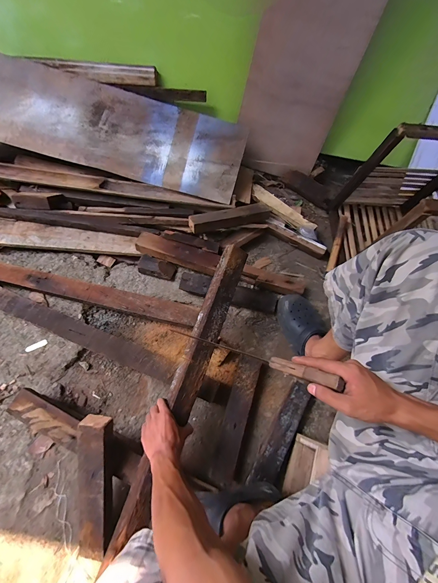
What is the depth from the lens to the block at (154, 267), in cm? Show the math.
Edges: (138, 262), (175, 275)
True span across the view ≈ 13.3 cm
Span in the image = sqrt((175 - 138)^2 + (275 - 262)^2) = 39 px
Focal length ≈ 260 px
Depth = focal length * true span / span in the image = 260 * 13.3 / 39 = 88.7 cm
